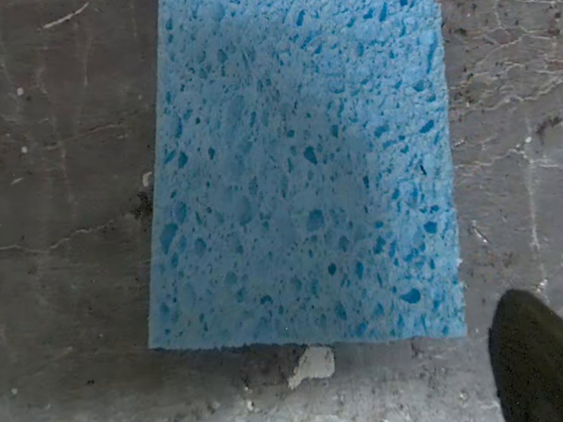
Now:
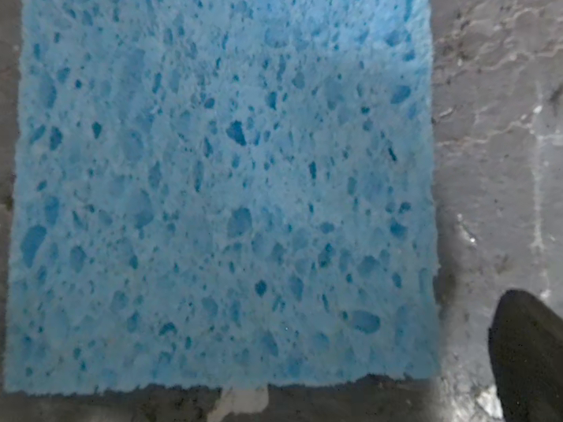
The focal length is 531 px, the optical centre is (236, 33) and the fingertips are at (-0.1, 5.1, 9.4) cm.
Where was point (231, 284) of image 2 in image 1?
[311, 266]
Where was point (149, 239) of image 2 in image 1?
[250, 233]
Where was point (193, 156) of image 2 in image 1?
[280, 172]
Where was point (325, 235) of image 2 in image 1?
[377, 229]
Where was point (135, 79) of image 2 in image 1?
[237, 116]
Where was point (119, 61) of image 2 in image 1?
[226, 103]
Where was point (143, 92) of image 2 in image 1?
[243, 126]
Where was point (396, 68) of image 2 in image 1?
[422, 107]
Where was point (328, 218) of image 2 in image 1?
[379, 217]
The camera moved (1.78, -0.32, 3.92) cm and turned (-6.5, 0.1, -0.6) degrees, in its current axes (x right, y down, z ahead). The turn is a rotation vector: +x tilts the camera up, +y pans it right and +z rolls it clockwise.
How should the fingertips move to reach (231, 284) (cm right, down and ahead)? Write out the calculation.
Match in image 1: (311, 266)
Lens distortion: small
Corrected for the turn = (311, 266) rotated by (6.5, -0.1, 0.6) degrees = (305, 198)
Disparity in y = 198 - 284 = -86 px
Pixels from centre = 198 - 33 = 165 px
Depth = (focal length * move down - pixels from centre * move ahead) / disparity = (531 * (-0.32) - 165 * 3.92) / (-86) = (-169.92 - 646.8) / (-86) = -816.72 / (-86) = 9.5 cm
Right of the camera: about -0.1 cm
Down from the camera: about 4.2 cm
Offset = (right, down, depth) - fingertips = (-0.1, 4.2, 9.5) - (-0.1, 5.1, 9.4) = (0.0, -0.9, 0.1) cm
Would the fingertips close on that exact spot? yes
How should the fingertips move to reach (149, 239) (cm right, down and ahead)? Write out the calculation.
Match in image 1: (250, 233)
Lens distortion: small
Corrected for the turn = (250, 233) rotated by (6.5, -0.1, 0.6) degrees = (247, 167)
Disparity in x = 247 - 149 = 98 px
Pixels from centre = 247 - 236 = 11 px
Depth = (focal length * move right - pixels from centre * move ahead) / disparity = (531 * 1.78 - 11 * 3.92) / 98 = (945.18 - 43.12) / 98 = 902.06 / 98 = 9.2 cm
Right of the camera: about -1.5 cm
Down from the camera: about 3.4 cm
Offset = (right, down, depth) - fingertips = (-1.5, 3.4, 9.2) - (-0.1, 5.1, 9.4) = (-1.4, -1.7, -0.2) cm
Would the fingertips close on that exact spot? maybe
